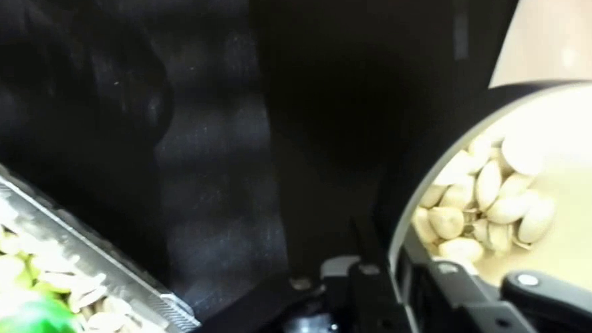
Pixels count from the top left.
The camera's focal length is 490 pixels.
**Question:** what is distance of the point at (23, 277) to the camera
Use cm. Answer in JSON.
**Answer:** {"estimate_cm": 23.4}

**Question:** Give me the depth of the point at (235, 118). Use cm. Answer in JSON.
**Answer:** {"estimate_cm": 26.9}

**Question:** Looking from the camera, how much further away is the point at (277, 168) than the point at (6, 291) in cm? Answer in JSON.
**Answer:** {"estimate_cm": 5.0}

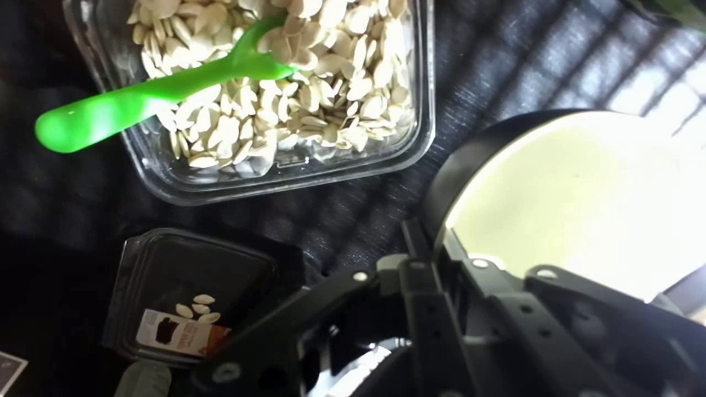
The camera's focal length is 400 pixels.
**Question:** what is distance of the green utensil @ (121, 110) to the camera
Use cm. Answer in JSON.
**Answer:** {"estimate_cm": 21.2}

**Question:** Give me the depth of the bowl @ (562, 187). Use cm. Answer in JSON.
**Answer:** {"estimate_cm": 17.9}

**Question:** Looking from the camera, how much further away is the point at (622, 79) than the point at (535, 299) in cm? Answer in JSON.
**Answer:** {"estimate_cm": 21.0}

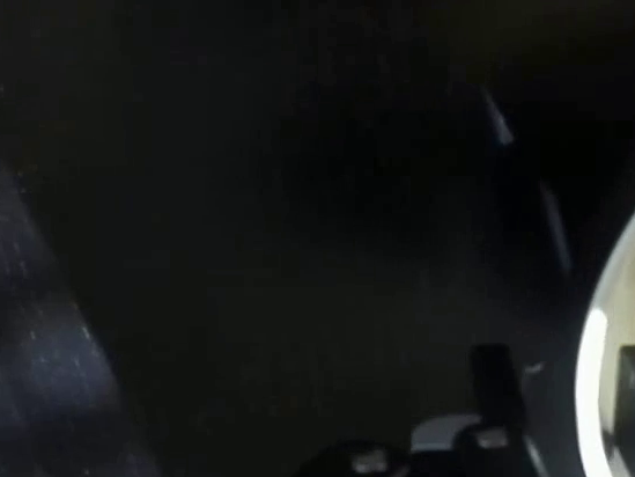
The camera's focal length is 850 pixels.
**Question:** what is distance of the point at (128, 0) to the camera
Use cm. Answer in JSON.
**Answer:** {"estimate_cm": 18.8}

**Question:** Give me the depth of the point at (512, 271). Use cm. Answer in JSON.
**Answer:** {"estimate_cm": 20.6}

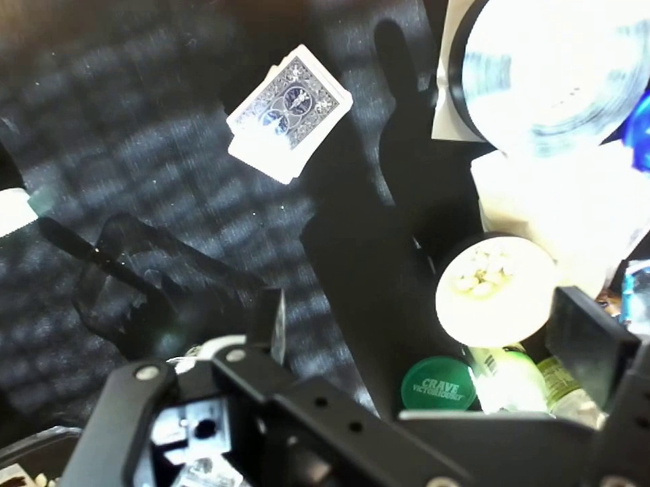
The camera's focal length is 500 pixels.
**Question:** what is distance of the green lid @ (439, 386) to the camera
Use cm. Answer in JSON.
**Answer:** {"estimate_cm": 56.7}

**Question:** Give me the depth of the point at (221, 126). Use cm. Answer in JSON.
**Answer:** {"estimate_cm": 45.4}

